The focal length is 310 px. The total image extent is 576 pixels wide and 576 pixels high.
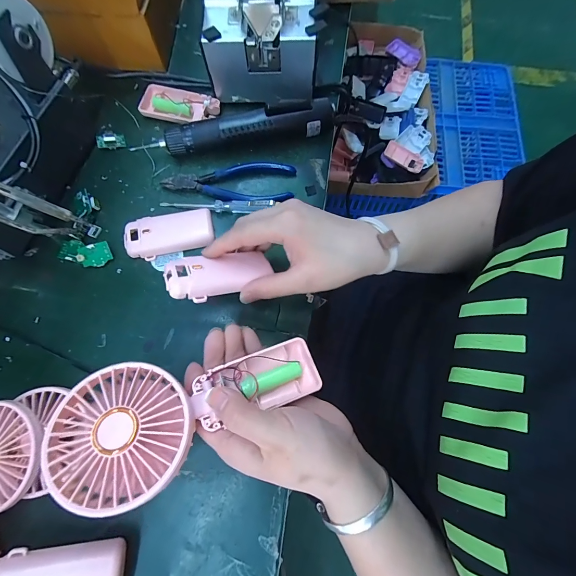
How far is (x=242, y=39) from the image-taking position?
0.321m

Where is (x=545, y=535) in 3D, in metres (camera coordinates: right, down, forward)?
(0.133, 0.127, 0.157)

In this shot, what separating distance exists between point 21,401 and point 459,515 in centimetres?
36.5

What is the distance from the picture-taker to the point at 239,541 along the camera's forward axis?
0.854ft

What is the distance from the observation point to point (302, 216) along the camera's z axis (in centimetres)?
24.5

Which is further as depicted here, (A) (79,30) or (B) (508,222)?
(A) (79,30)

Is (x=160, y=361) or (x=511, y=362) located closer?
(x=511, y=362)

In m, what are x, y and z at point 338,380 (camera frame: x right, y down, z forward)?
(0.060, 0.110, 0.362)

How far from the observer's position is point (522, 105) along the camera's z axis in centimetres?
136.5

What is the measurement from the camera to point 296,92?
1.238 ft

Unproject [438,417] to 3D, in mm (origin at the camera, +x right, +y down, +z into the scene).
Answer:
(115, 99, 233)

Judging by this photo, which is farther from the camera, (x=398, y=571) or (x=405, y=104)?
(x=405, y=104)

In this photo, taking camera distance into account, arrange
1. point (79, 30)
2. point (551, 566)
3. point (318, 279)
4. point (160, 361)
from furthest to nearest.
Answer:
point (79, 30)
point (160, 361)
point (318, 279)
point (551, 566)

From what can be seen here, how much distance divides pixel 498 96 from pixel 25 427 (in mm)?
1206

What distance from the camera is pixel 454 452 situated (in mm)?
209

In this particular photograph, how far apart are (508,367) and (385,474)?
126mm

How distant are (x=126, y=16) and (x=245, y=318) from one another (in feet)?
1.200

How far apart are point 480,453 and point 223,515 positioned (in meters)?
0.213

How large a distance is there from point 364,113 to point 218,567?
0.860m

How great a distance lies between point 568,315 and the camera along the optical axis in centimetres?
18.3

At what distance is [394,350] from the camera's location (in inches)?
14.44

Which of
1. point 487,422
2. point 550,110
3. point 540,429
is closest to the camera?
point 540,429

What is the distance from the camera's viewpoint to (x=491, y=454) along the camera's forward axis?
0.191m
